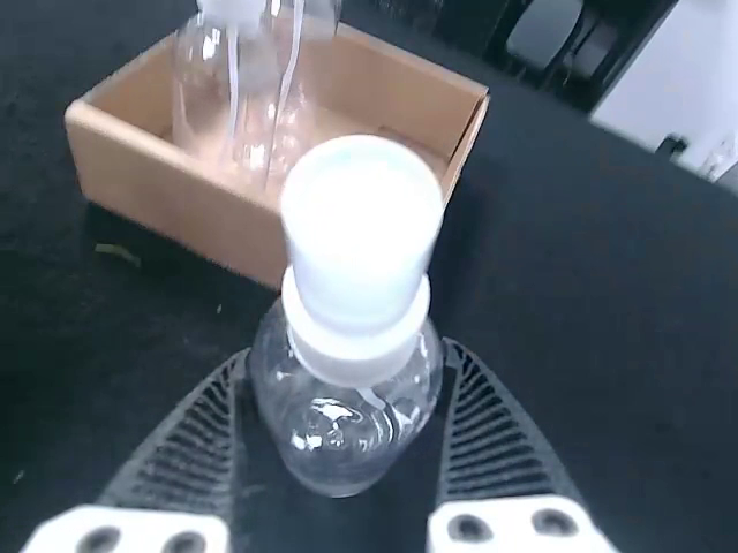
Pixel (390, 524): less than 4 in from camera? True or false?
false
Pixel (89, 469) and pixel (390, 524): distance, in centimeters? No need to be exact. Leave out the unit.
11
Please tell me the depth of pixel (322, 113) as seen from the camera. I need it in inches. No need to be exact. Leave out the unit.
13
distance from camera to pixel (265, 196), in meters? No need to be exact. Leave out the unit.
0.21
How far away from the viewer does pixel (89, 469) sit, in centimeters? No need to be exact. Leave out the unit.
18
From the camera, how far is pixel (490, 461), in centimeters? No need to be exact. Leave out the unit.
9
